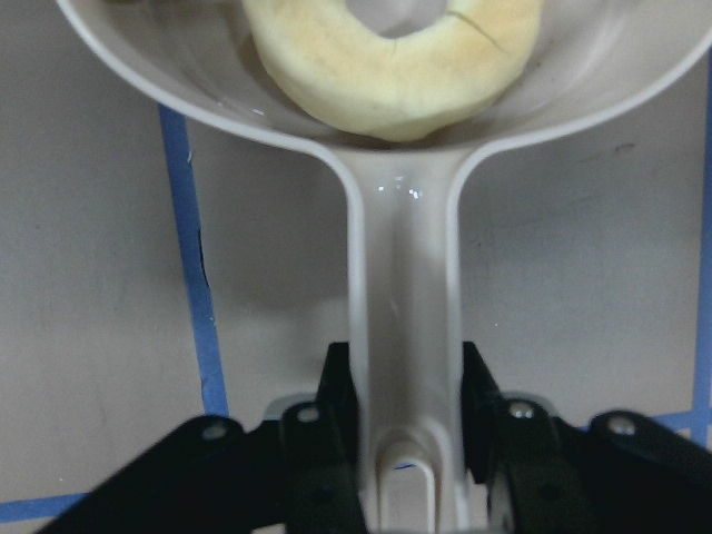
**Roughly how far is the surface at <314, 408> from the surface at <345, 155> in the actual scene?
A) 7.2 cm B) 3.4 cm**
A) 7.2 cm

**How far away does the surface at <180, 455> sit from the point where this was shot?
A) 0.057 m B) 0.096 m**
B) 0.096 m

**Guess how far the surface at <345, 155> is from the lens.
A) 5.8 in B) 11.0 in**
A) 5.8 in

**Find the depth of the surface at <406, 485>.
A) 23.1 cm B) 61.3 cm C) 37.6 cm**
A) 23.1 cm

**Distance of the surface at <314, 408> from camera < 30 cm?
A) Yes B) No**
A) Yes

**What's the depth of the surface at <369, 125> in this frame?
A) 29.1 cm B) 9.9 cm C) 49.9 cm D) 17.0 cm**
D) 17.0 cm

